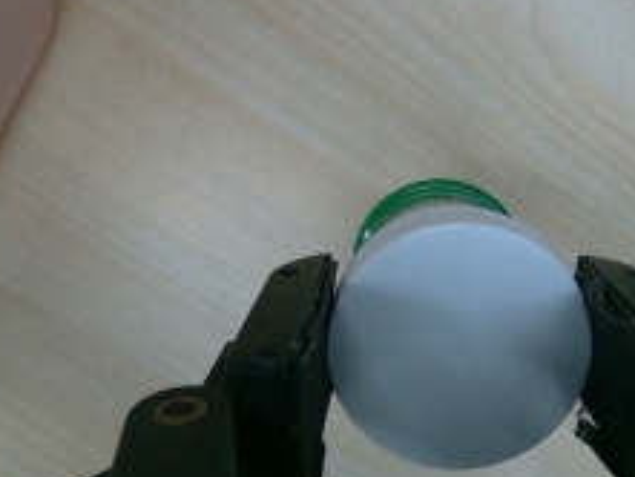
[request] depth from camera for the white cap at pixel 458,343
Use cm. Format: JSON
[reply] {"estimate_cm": 8.5}
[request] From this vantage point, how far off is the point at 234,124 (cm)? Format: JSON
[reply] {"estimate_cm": 17.3}
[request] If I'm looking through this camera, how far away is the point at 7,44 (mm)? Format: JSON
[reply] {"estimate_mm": 157}
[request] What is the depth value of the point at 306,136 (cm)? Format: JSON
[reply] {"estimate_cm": 17.1}
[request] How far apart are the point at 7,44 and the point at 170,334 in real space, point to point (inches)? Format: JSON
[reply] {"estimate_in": 3.3}
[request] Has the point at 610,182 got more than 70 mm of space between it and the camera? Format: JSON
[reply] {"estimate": true}
